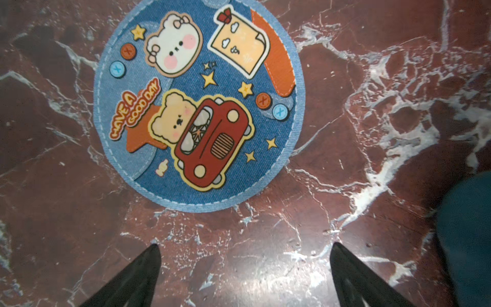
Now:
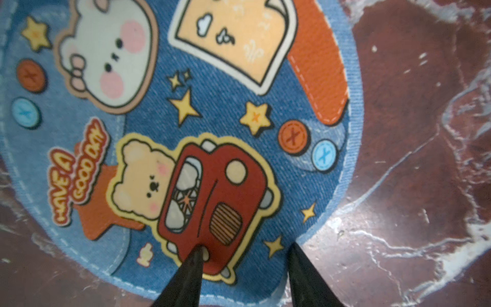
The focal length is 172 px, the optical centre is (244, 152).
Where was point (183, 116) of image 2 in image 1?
[207, 83]
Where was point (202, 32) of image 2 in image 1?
[224, 46]
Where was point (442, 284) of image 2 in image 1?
[355, 216]
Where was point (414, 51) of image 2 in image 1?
[328, 69]
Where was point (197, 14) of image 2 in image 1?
[223, 37]
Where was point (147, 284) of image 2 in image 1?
[157, 190]
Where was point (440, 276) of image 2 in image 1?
[353, 210]
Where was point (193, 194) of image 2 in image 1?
[203, 128]
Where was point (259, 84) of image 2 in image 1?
[249, 73]
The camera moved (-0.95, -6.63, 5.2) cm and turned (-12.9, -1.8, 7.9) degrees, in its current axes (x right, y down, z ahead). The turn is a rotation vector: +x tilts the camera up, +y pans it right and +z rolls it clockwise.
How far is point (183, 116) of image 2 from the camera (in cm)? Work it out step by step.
In image 1: (207, 83)
Lens distortion: small
Corrected for the turn = (207, 83) rotated by (12.9, 1.8, -7.9) degrees = (195, 40)
Parallax in y = 40 − 116 = -76 px
Pixels from centre = 40 − 152 = -112 px
Depth = (focal length × move down − pixels from centre × move ahead) / parallax = (172 × (-6.63) − (-112) × 5.2) / (-76) = (-1140.36 − (-582.4)) / (-76) = -557.96 / (-76) = 7.3 cm
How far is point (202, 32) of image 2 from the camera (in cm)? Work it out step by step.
In image 1: (224, 46)
Lens distortion: small, but non-square pixels can throw off triangulation
Estimated depth ≈ 7.4 cm
